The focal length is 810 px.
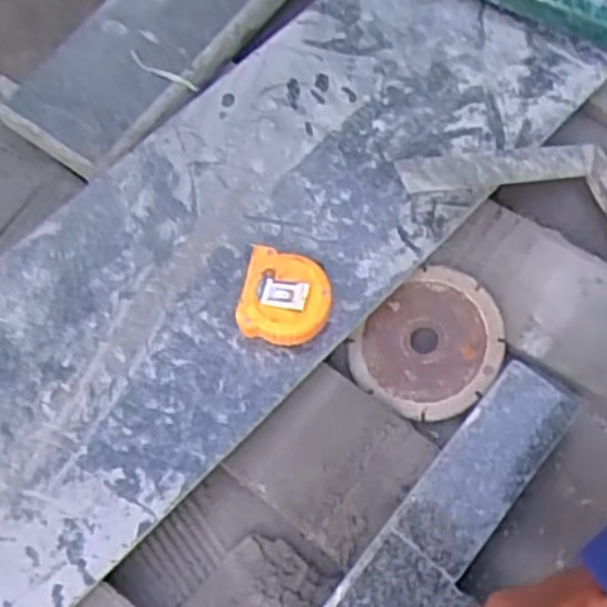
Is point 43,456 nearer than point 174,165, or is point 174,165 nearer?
point 43,456

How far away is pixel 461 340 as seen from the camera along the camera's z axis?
0.55m

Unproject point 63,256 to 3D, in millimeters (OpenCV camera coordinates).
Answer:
(-164, -32, 557)

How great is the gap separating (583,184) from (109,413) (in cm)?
37.6

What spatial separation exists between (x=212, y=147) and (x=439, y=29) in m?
0.20

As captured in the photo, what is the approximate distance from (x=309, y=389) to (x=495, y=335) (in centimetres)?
13.0

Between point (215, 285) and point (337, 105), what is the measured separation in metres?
0.17

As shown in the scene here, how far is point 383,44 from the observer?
0.61 m

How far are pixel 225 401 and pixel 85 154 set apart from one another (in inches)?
8.35

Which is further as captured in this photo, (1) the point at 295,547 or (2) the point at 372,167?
(2) the point at 372,167

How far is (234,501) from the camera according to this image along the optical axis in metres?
0.54

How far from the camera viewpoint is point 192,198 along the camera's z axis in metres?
0.57

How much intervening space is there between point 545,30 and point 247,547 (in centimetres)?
43.4

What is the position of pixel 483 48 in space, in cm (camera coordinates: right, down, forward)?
(13.9, -19.7, 61.5)

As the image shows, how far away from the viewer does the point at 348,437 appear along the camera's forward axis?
0.53 metres

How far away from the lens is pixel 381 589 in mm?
480

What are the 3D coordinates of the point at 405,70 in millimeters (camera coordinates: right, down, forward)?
(77, -176, 604)

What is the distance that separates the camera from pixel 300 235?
561 mm

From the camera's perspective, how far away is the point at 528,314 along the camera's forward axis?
55.6 centimetres

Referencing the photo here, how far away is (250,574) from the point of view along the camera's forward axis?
20.16 inches

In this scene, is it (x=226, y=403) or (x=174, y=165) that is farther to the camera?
(x=174, y=165)
